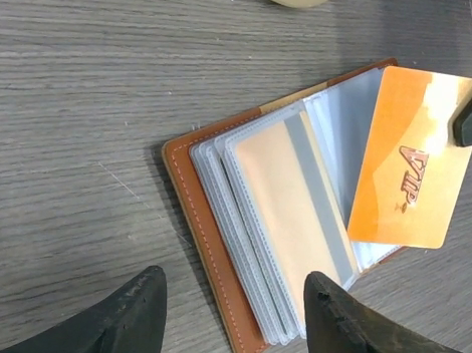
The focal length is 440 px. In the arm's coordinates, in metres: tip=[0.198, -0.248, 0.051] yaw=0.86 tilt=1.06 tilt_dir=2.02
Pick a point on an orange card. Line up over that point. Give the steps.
Orange card: at (414, 161)
Spot straight below the gripper: (181, 276)
Error right in the image ≈ 0.100 m
Error up in the image ≈ 0.053 m
Image right, in the arm's axes = (cos(yaw), sin(yaw)) = (cos(0.86), sin(0.86)) = (0.652, 0.758)
Image up, in the arm's axes = (-sin(yaw), cos(yaw)) = (-0.758, 0.652)
Move = error right · image right + error up · image up = 0.100 · (0.652, 0.758) + 0.053 · (-0.758, 0.652) = (0.025, 0.110) m
New position = tip + move = (0.198, -0.248) + (0.025, 0.110) = (0.223, -0.138) m
Distance to move = √(0.025² + 0.110²) = 0.113 m
Lined up before moving (within 0.02 m)? 0.113 ≥ 0.02, so no
